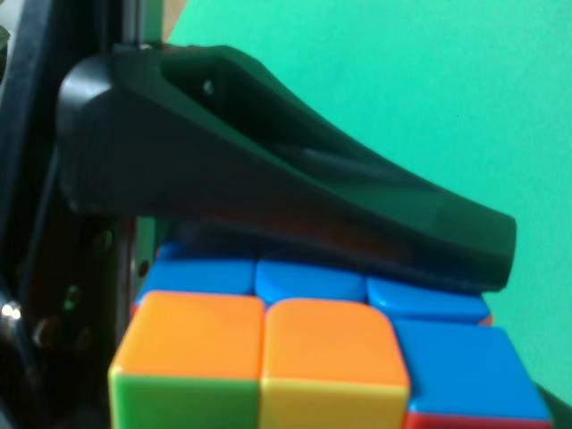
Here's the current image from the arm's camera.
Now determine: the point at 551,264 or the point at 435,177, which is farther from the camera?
The point at 435,177
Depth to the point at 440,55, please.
About 0.425 meters
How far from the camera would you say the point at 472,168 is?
About 0.393 meters
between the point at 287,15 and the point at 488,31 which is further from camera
The point at 287,15
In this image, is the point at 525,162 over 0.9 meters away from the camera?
No
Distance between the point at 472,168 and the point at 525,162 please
About 0.037 meters
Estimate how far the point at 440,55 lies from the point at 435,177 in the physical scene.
About 0.096 meters
